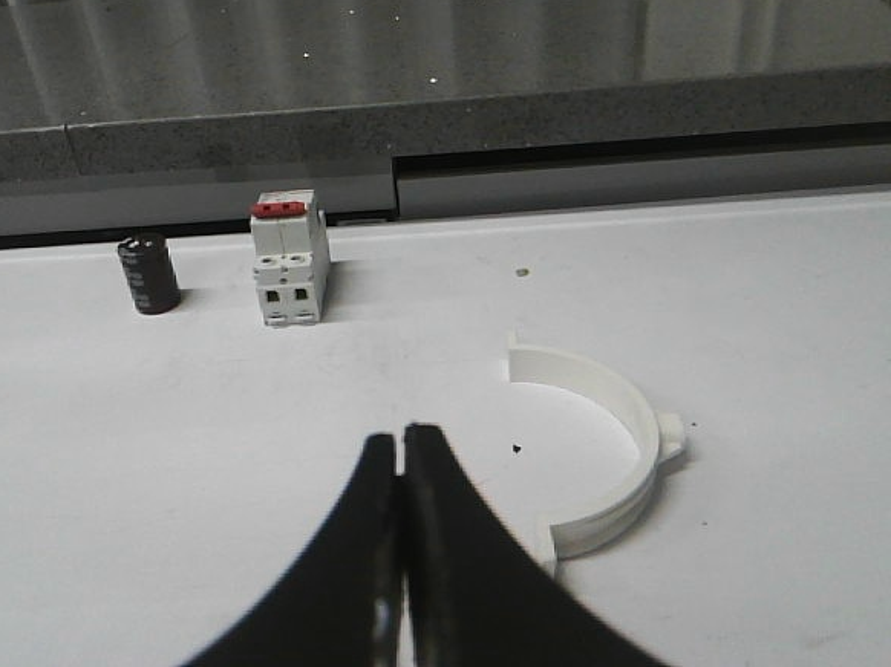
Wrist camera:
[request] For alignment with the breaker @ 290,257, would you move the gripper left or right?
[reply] Left, that's it.
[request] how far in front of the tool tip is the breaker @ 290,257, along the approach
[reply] Approximately 33.2 centimeters.
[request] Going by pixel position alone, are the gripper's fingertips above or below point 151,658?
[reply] In the 2D image, the gripper's fingertips are above point 151,658.
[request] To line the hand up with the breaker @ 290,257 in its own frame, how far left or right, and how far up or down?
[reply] Move the gripper 6.9 centimeters to the left and 7.5 centimeters down.
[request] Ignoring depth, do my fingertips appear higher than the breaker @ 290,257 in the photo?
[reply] No.
